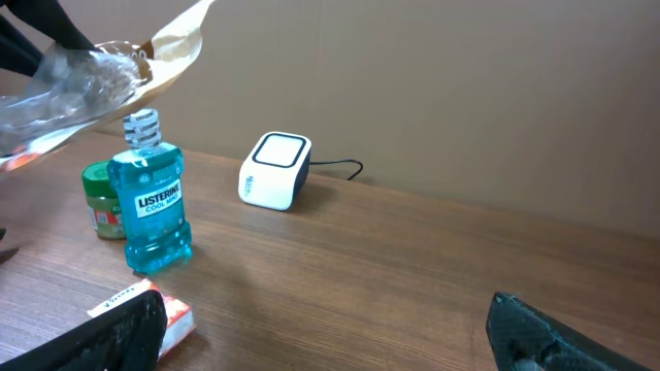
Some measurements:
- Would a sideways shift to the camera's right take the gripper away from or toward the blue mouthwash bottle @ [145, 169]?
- away from
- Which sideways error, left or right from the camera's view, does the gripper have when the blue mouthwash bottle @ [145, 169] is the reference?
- right
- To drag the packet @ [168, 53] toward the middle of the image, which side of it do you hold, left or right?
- right
